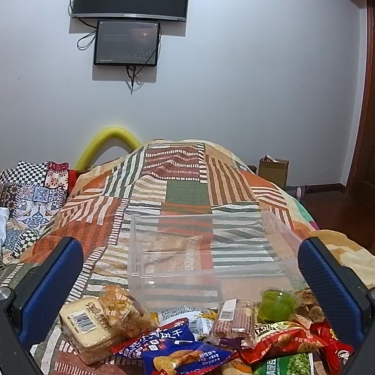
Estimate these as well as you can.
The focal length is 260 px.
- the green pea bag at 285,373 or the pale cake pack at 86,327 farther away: the pale cake pack
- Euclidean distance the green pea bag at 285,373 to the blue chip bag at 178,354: 11.6 cm
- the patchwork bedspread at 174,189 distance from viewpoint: 68.0 cm
